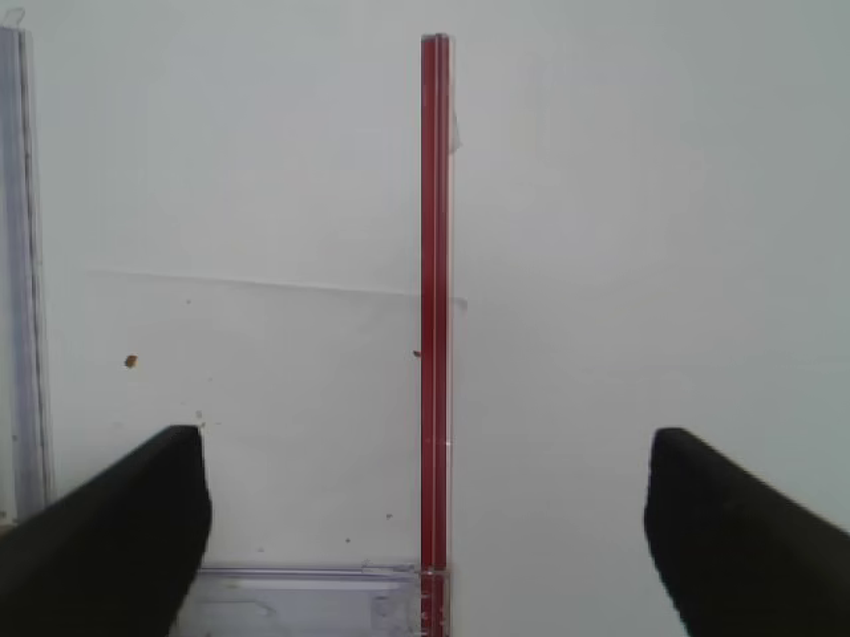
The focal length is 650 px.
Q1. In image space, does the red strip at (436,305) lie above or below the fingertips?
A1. Above.

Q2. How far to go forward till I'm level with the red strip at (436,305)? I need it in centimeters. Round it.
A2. Approximately 14 cm.

